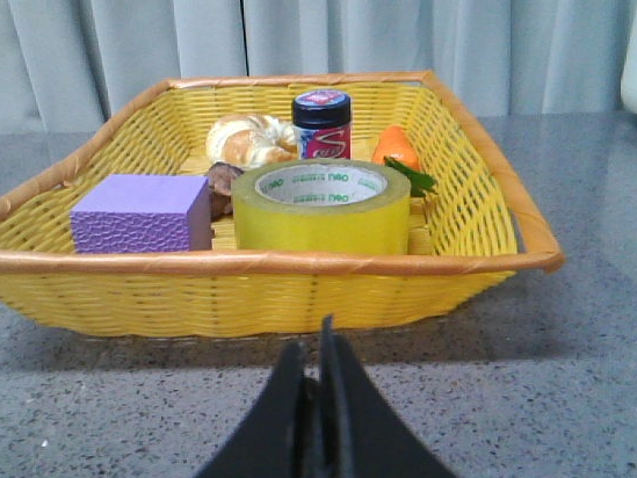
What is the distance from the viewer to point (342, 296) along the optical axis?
270 mm

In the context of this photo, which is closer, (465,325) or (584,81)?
(465,325)

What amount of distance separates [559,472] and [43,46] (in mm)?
738

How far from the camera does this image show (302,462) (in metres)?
0.078

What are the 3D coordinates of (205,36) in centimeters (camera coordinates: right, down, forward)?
(-14.1, -25.4, 71.2)

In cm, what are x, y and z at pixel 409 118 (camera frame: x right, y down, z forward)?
(9.1, -12.1, 57.7)

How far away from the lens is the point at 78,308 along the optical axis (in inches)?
11.37

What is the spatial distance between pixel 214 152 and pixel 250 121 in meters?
0.043

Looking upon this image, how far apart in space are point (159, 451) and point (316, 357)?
6.24 inches

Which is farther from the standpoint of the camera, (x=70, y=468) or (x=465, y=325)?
(x=465, y=325)

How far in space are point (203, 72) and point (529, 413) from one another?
613 mm

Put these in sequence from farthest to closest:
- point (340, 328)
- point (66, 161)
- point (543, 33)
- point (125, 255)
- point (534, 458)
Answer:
point (543, 33), point (66, 161), point (340, 328), point (125, 255), point (534, 458)

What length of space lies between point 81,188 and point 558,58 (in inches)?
23.05

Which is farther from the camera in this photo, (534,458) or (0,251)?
(0,251)

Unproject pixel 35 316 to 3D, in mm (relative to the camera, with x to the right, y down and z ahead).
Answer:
(-150, 41, 303)

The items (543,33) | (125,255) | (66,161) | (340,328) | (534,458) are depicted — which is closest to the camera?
(534,458)

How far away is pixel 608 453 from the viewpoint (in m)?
0.225

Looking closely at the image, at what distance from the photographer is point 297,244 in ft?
1.012

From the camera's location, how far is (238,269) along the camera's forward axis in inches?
9.76

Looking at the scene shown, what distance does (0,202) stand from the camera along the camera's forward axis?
1.078ft

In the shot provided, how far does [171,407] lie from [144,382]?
2.6 cm

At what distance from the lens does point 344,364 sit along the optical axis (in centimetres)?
10.0

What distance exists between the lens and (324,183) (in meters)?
0.393
